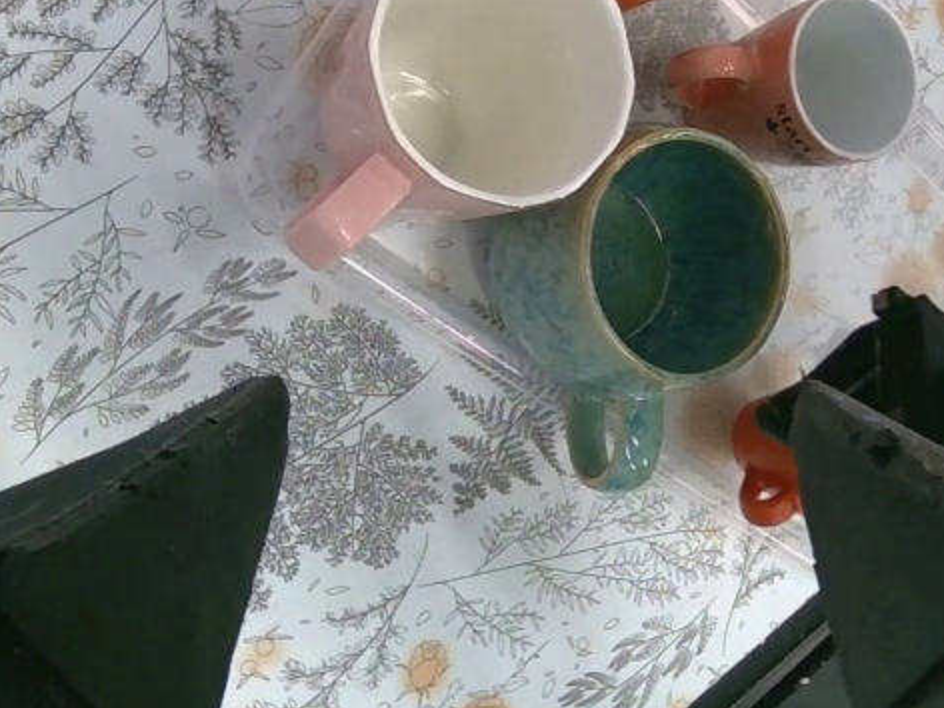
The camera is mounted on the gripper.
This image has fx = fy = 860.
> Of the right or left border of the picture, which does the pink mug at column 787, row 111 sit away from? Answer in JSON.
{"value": "left"}
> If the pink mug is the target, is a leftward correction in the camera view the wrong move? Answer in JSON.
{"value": "yes"}
